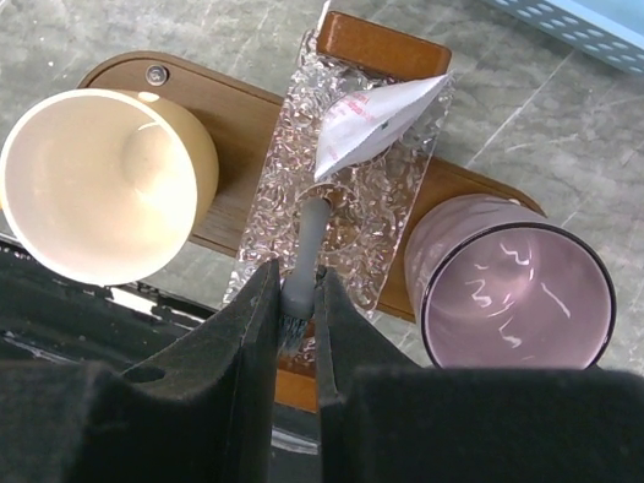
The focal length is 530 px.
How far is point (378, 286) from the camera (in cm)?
26.9
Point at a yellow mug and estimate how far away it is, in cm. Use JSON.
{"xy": [101, 186], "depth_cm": 27.5}
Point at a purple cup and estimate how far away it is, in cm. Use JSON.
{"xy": [508, 281], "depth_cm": 32.0}
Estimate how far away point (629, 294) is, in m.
0.360
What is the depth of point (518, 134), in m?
0.338
